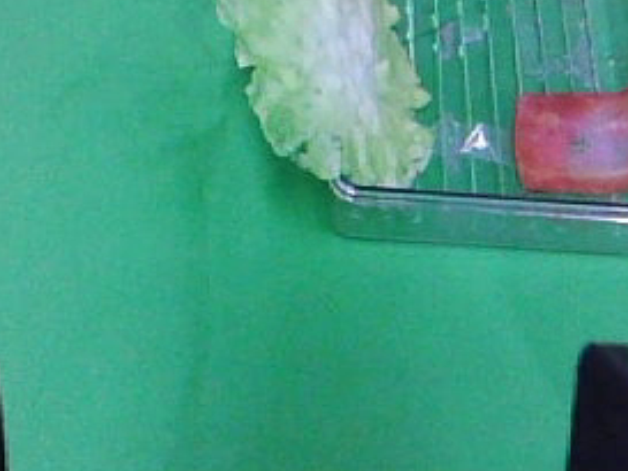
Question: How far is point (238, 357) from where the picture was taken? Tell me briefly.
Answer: Roughly 400 mm from the viewpoint.

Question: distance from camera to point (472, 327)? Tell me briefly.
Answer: 416 mm, roughly.

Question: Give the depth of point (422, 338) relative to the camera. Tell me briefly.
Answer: Roughly 412 mm from the viewpoint.

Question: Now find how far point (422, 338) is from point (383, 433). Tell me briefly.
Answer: Straight line: 37 mm.

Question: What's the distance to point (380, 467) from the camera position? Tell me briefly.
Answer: I'd estimate 392 mm.

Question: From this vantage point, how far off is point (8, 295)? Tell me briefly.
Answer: Depth: 398 mm.

